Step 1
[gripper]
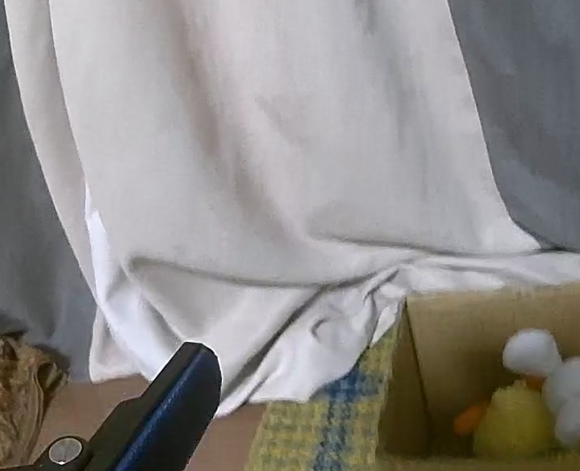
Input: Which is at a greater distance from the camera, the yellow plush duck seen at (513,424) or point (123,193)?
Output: point (123,193)
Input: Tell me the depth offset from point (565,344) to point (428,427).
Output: 5.7 centimetres
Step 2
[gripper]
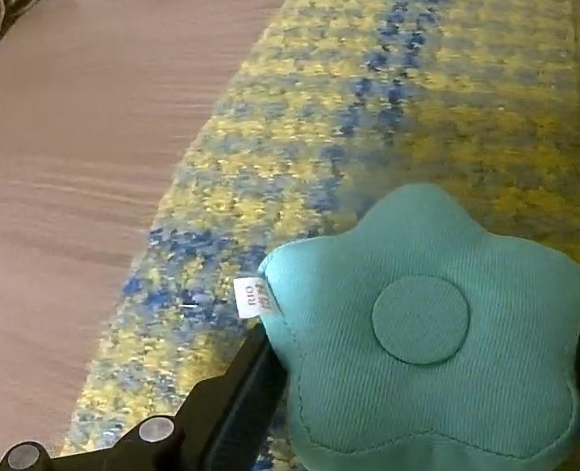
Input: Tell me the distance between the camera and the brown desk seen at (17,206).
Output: 23.7 centimetres
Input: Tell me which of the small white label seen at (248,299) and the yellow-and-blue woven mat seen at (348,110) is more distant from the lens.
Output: the yellow-and-blue woven mat
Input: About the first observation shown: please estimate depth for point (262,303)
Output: 50.4 centimetres
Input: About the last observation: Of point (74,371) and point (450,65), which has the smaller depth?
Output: point (74,371)
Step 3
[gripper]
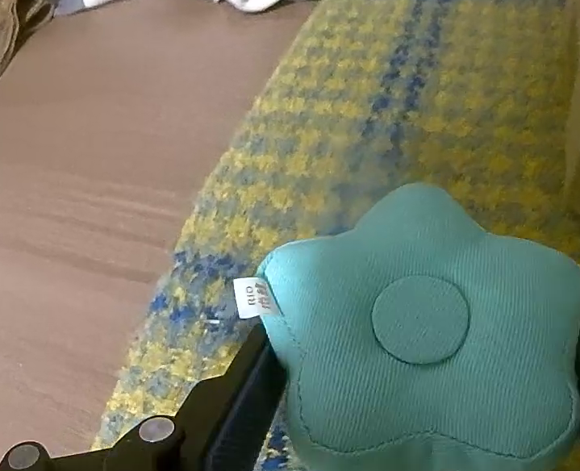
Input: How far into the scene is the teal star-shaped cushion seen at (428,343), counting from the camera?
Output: 9.7 centimetres
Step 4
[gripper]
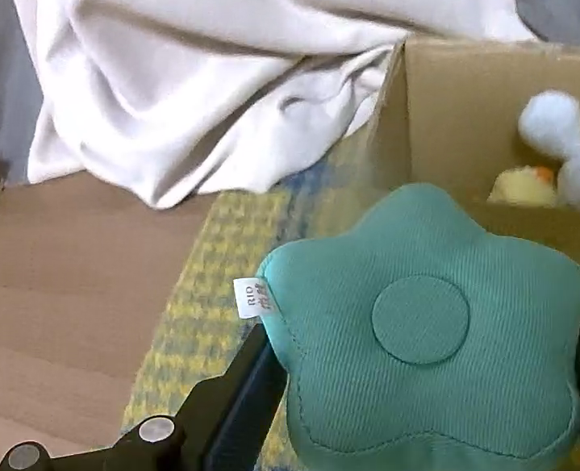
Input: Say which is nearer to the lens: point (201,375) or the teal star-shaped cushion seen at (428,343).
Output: the teal star-shaped cushion seen at (428,343)
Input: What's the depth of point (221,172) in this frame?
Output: 44.1 centimetres
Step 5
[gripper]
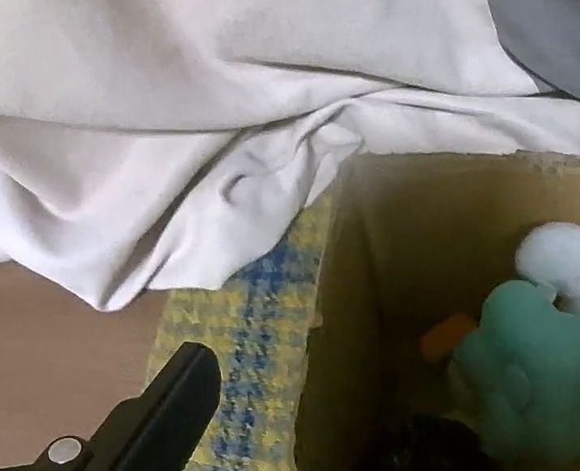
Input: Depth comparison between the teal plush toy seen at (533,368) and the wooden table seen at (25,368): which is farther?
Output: the wooden table
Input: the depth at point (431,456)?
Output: 20.4 centimetres
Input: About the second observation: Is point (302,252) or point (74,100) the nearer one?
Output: point (302,252)
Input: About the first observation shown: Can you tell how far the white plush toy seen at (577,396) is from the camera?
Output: 27.2 centimetres
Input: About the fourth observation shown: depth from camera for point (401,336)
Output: 10.0 centimetres
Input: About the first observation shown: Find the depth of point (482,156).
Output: 48.0 centimetres
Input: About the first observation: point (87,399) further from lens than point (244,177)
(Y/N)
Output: Y
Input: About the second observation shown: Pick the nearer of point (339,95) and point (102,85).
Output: point (339,95)
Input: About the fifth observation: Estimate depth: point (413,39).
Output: 31.3 centimetres
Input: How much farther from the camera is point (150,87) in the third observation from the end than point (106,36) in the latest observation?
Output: 5.6 centimetres
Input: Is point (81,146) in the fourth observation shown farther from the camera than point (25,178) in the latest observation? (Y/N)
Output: Y
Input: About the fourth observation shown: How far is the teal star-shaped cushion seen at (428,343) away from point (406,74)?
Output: 22.0 centimetres
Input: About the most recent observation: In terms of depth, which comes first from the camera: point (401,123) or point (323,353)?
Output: point (323,353)
